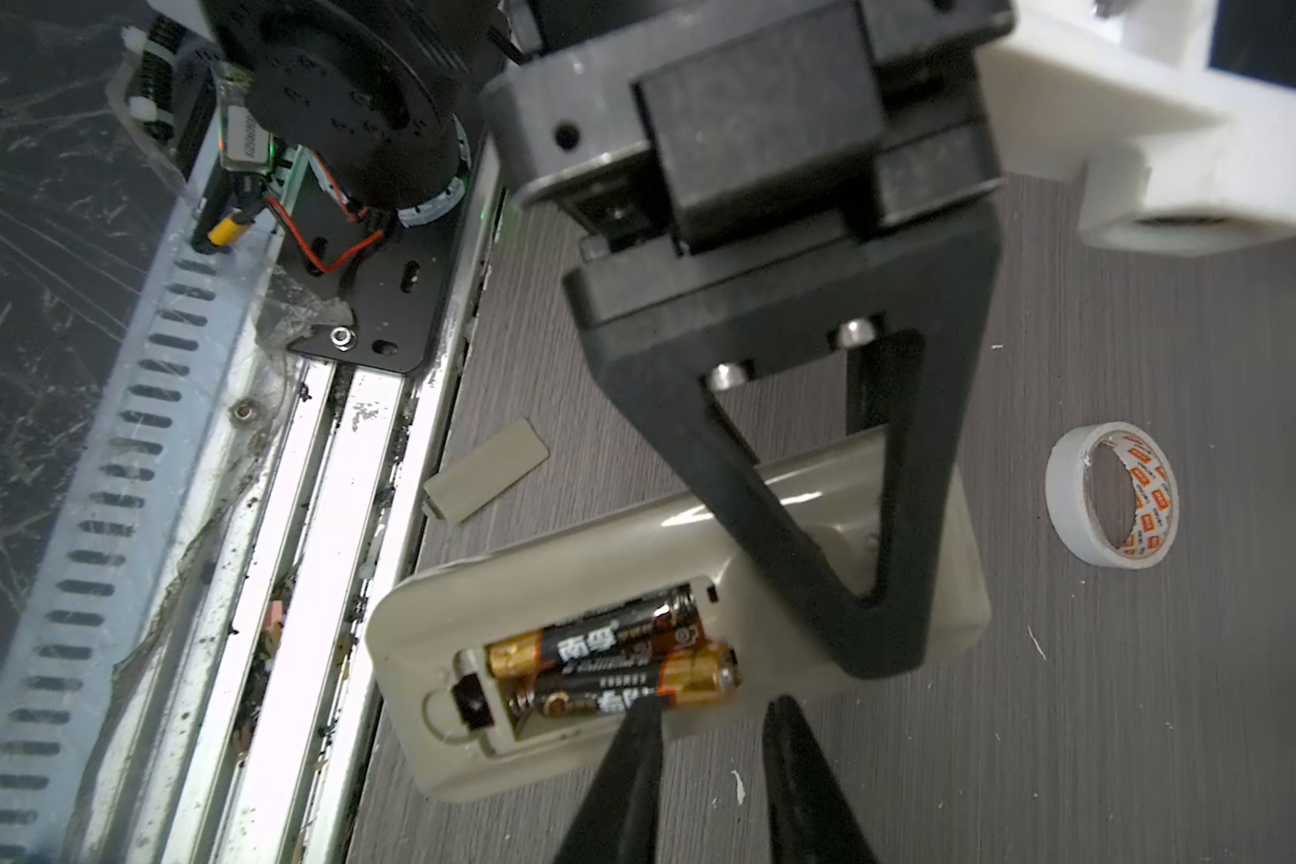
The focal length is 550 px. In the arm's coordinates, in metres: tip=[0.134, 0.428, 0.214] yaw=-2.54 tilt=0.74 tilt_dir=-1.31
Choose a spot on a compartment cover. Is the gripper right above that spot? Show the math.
Compartment cover: pixel (487, 471)
Spot straight below the gripper: (598, 604)
Error right in the image ≈ -0.057 m
Error up in the image ≈ 0.061 m
Image right, in the arm's axes = (cos(yaw), sin(yaw)) = (cos(-2.54), sin(-2.54)) = (-0.824, -0.566)
Image up, in the arm's axes = (-sin(yaw), cos(yaw)) = (0.566, -0.824)
Move = error right · image right + error up · image up = -0.057 · (-0.824, -0.566) + 0.061 · (0.566, -0.824) = (0.081, -0.018) m
Goal = tip + move = (0.134, 0.428) + (0.081, -0.018) = (0.215, 0.410) m
Distance to move = √(0.081² + (-0.018)²) = 0.083 m
Lined up (within 0.02 m)? 0.083 ≥ 0.02, so no
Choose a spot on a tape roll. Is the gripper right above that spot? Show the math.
Tape roll: pixel (1114, 509)
Spot straight below the gripper: (598, 604)
Error right in the image ≈ 0.363 m
Error up in the image ≈ 0.049 m
Image right, in the arm's axes = (cos(yaw), sin(yaw)) = (cos(-2.54), sin(-2.54)) = (-0.824, -0.566)
Image up, in the arm's axes = (-sin(yaw), cos(yaw)) = (0.566, -0.824)
Move = error right · image right + error up · image up = 0.363 · (-0.824, -0.566) + 0.049 · (0.566, -0.824) = (-0.271, -0.246) m
Goal = tip + move = (0.134, 0.428) + (-0.271, -0.246) = (-0.137, 0.182) m
Distance to move = √((-0.271)² + (-0.246)²) = 0.366 m
Lined up (within 0.02 m)? 0.366 ≥ 0.02, so no
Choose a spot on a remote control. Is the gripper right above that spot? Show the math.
Remote control: pixel (564, 568)
Spot straight below the gripper: (598, 604)
Error right in the image ≈ -0.025 m
Error up in the image ≈ 0.023 m
Image right, in the arm's axes = (cos(yaw), sin(yaw)) = (cos(-2.54), sin(-2.54)) = (-0.824, -0.566)
Image up, in the arm's axes = (-sin(yaw), cos(yaw)) = (0.566, -0.824)
Move = error right · image right + error up · image up = -0.025 · (-0.824, -0.566) + 0.023 · (0.566, -0.824) = (0.034, -0.005) m
Goal = tip + move = (0.134, 0.428) + (0.034, -0.005) = (0.168, 0.423) m
Distance to move = √(0.034² + (-0.005)²) = 0.034 m
Lined up (within 0.02 m)? 0.034 ≥ 0.02, so no
